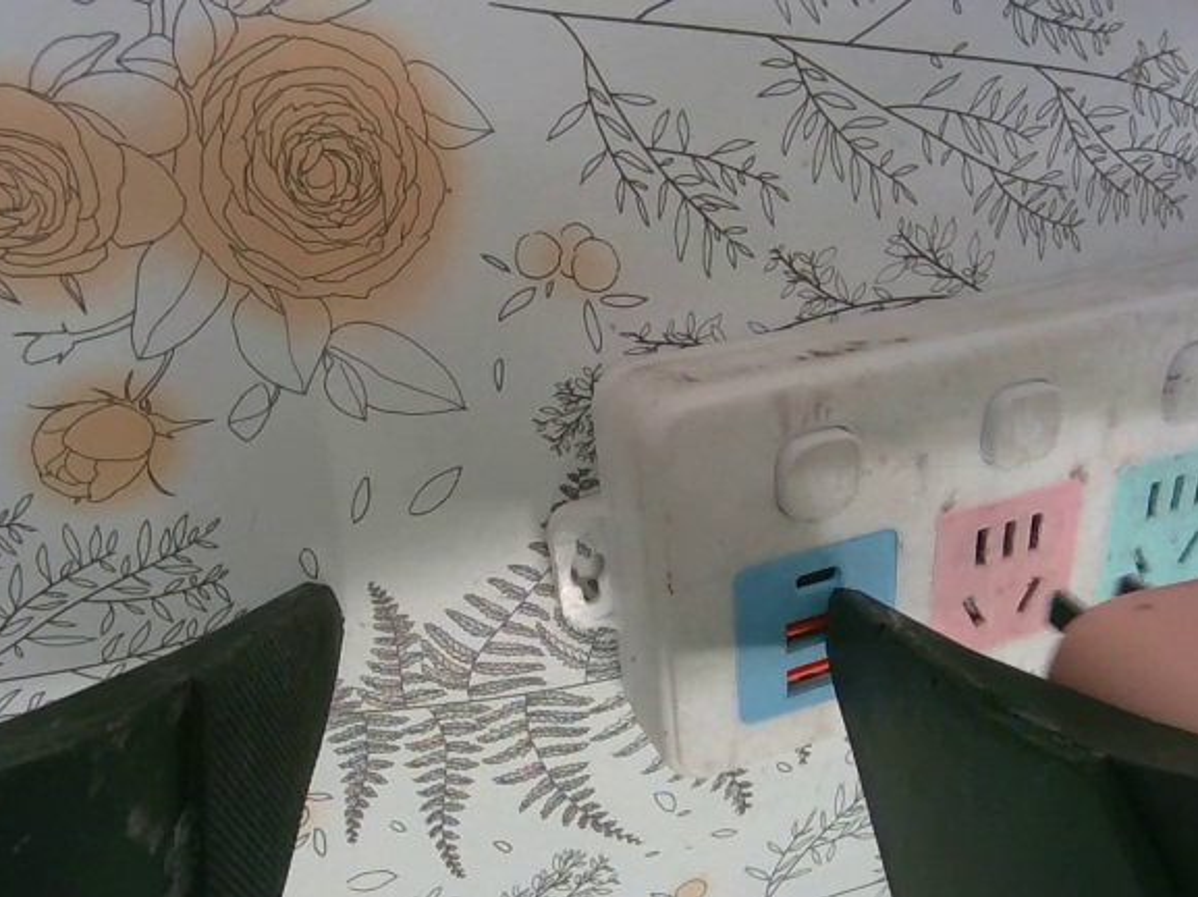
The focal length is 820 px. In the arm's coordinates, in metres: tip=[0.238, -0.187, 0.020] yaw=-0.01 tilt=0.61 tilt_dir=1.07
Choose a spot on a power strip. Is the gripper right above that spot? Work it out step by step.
Power strip: at (931, 362)
Going straight down, the gripper lands at: (553, 567)
Offset right in the image ≈ 0.058 m
Offset up in the image ≈ 0.044 m
Image right, in the arm's axes = (cos(yaw), sin(yaw)) = (cos(-0.01), sin(-0.01)) = (1.000, -0.010)
Image up, in the arm's axes = (-sin(yaw), cos(yaw)) = (0.010, 1.000)
Move = offset right · image right + offset up · image up = 0.058 · (1.000, -0.010) + 0.044 · (0.010, 1.000) = (0.058, 0.043) m
New position = tip + move = (0.238, -0.187) + (0.058, 0.043) = (0.296, -0.144) m
Length of the move = √(0.058² + 0.043²) = 0.072 m
Lined up (within 0.02 m)? 0.072 ≥ 0.02, so no
